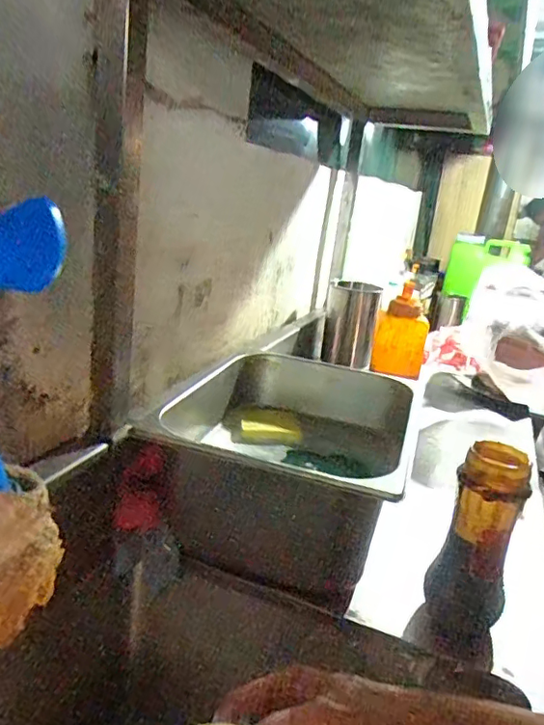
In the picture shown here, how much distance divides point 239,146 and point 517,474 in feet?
1.97

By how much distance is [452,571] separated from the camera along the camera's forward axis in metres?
0.47

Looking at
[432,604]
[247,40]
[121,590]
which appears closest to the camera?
[432,604]

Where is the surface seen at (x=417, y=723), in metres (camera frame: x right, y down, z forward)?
(0.082, 0.203, 0.303)

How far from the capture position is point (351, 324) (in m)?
1.20

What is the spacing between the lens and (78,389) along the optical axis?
543 millimetres

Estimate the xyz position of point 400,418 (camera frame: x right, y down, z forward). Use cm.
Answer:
(16.9, 7.4, 70.8)

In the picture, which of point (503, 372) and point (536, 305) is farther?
point (536, 305)

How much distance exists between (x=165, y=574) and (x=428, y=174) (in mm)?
2094

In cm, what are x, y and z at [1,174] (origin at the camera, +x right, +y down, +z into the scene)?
(-23.2, -16.2, 46.2)

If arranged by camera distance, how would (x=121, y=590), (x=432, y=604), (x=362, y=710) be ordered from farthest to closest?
(x=121, y=590)
(x=432, y=604)
(x=362, y=710)

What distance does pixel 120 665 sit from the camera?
516 mm

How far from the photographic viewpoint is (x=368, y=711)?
30.5 centimetres

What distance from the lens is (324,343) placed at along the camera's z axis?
1255 millimetres

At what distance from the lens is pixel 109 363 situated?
1.863 ft

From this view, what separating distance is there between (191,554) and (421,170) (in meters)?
2.14

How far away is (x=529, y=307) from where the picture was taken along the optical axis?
3.588ft

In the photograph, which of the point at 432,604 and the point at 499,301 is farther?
the point at 499,301

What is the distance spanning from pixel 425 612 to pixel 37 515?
17.20 inches

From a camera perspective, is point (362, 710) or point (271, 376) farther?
point (271, 376)

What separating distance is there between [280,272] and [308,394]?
408mm

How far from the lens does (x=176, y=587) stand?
54.1cm

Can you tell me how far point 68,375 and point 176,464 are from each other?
139 millimetres
